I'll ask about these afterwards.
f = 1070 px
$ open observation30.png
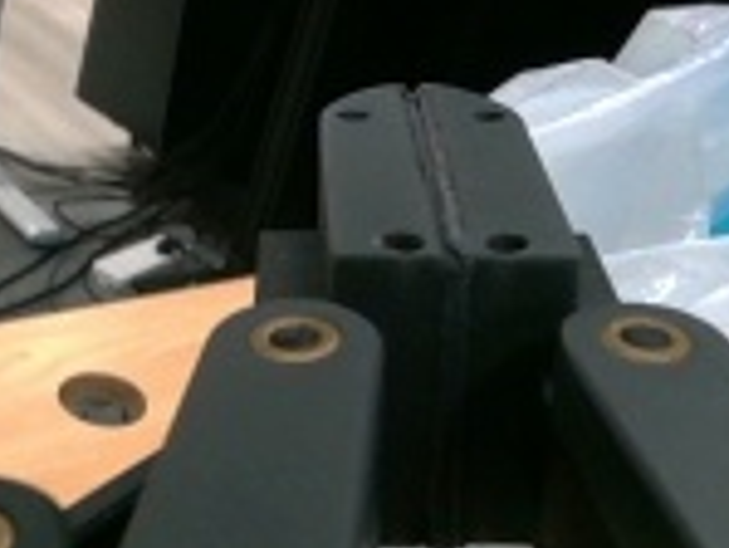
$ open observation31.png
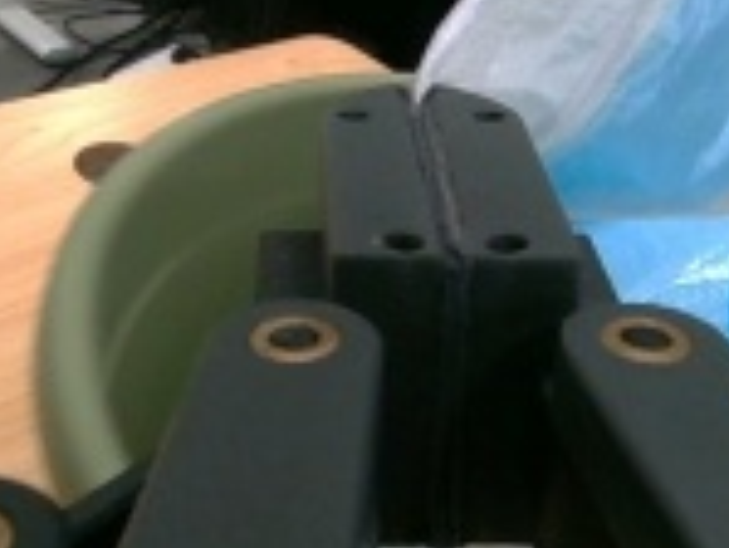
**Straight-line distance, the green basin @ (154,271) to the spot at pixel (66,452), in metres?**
The vector from the green basin @ (154,271) to the spot at pixel (66,452) has a length of 0.08m.

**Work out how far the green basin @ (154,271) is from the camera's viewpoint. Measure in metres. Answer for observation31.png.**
The distance from the camera to the green basin @ (154,271) is 0.23m.

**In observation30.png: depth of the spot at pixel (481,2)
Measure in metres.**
The distance between the camera and the spot at pixel (481,2) comes out to 1.65m.

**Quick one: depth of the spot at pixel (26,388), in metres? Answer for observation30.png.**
The spot at pixel (26,388) appears at a camera distance of 0.58m.

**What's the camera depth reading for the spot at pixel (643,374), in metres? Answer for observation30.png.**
In camera coordinates, the spot at pixel (643,374) has a depth of 0.08m.

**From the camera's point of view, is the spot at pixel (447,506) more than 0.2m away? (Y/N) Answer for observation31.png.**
N.

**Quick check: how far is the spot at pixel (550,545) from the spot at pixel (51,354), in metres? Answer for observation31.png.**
Taking depth into account, the spot at pixel (550,545) and the spot at pixel (51,354) are 0.10m apart.

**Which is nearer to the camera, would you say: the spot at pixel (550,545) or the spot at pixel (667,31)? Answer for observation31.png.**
Between the spot at pixel (550,545) and the spot at pixel (667,31), the lens is nearest to the spot at pixel (550,545).

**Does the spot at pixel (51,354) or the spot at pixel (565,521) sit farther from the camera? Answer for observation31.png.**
For the spot at pixel (51,354) versus the spot at pixel (565,521), the deeper object is the spot at pixel (51,354).

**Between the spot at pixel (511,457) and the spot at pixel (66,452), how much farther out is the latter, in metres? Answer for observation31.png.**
The camera's distance to the spot at pixel (66,452) is greater than its distance to the spot at pixel (511,457) by 0.06m.

